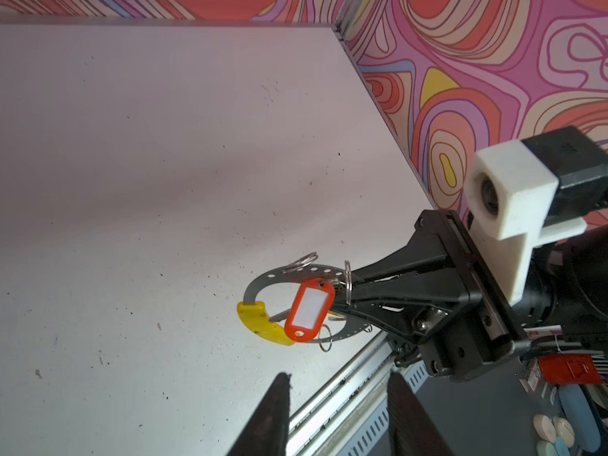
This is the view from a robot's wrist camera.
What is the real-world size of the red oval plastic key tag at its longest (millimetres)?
I'd say 43 millimeters.
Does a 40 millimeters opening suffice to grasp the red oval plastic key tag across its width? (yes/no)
Yes.
